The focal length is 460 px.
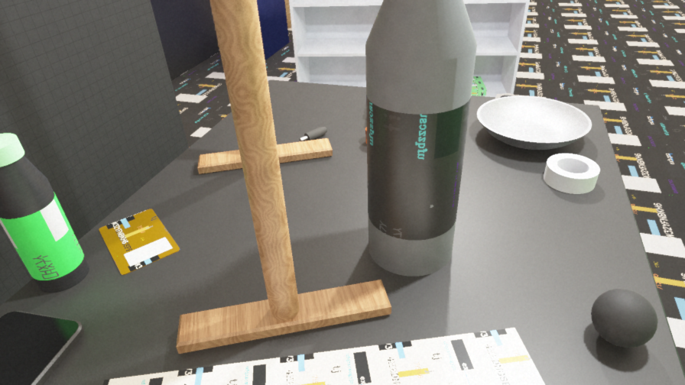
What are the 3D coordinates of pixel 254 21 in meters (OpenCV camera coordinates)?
(-0.044, -0.085, 0.228)

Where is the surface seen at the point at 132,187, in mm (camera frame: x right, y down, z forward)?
(-371, -9, 818)

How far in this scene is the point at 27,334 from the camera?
34.9 cm

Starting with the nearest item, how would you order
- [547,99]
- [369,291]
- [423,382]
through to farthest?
1. [423,382]
2. [369,291]
3. [547,99]

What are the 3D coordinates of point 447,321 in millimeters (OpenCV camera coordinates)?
(80, 99, 352)

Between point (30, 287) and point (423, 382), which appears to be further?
point (30, 287)

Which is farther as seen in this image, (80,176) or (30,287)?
(80,176)

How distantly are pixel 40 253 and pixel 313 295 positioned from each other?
22.3 cm

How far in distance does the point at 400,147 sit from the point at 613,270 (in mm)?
220

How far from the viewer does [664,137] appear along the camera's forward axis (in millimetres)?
1939

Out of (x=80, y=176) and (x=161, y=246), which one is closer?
(x=161, y=246)

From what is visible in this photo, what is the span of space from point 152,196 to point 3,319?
0.186 meters

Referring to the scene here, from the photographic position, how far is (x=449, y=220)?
0.372 metres

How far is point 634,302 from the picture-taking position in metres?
0.309

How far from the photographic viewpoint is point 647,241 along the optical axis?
55.67 inches

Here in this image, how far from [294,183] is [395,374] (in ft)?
0.856

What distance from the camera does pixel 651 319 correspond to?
1.003ft

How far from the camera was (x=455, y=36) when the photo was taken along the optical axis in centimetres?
28.9

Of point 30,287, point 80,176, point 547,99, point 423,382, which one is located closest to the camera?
point 423,382

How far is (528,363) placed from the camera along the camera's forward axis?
1.048 ft

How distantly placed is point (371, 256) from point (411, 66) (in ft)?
0.609

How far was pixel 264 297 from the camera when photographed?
0.381m

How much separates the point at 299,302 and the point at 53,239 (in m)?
0.206
